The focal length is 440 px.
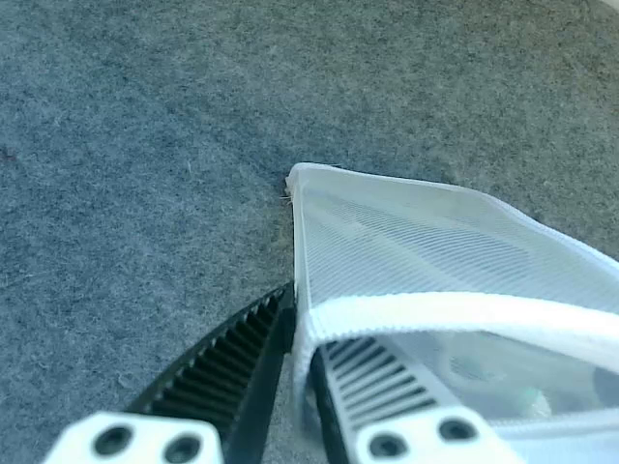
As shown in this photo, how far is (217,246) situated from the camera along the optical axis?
276 mm

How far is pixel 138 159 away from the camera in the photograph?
0.935 feet

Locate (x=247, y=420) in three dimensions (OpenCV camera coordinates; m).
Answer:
(-0.013, 0.039, 0.089)

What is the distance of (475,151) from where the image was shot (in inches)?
12.74

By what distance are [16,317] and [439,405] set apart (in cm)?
25.1

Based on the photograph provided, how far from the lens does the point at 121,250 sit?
26.7 cm

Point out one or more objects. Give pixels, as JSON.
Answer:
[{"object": "white mesh pouch", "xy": [425, 251]}]

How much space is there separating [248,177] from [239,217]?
0.096 feet

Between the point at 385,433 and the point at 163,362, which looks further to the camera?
the point at 163,362

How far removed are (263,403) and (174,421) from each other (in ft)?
0.092

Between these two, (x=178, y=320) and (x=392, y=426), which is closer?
(x=392, y=426)

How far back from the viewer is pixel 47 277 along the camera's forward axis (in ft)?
0.839

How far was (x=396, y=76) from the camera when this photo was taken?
33.4cm

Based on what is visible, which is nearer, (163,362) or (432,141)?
(163,362)

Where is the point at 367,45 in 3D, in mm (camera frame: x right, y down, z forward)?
(44, -142, 338)

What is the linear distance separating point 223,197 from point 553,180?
24.2 centimetres

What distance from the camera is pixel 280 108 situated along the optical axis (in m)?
0.311

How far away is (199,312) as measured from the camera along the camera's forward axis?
0.262 metres
